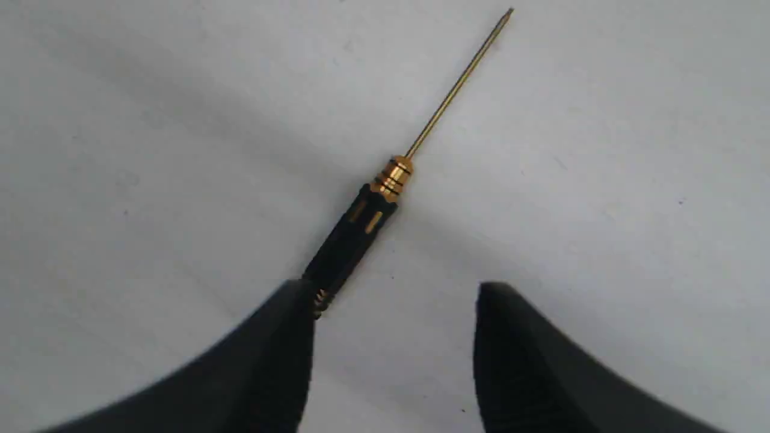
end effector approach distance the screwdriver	4.6 inches
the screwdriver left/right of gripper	left
